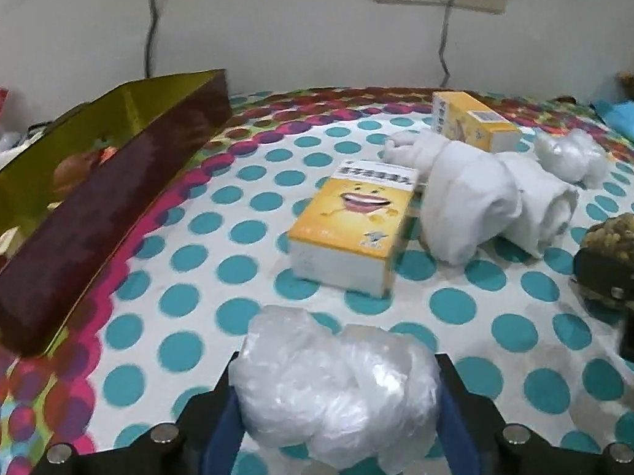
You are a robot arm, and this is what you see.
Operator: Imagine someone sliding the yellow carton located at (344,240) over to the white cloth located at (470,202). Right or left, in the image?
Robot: Right.
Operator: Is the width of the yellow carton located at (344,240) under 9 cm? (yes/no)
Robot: Yes.
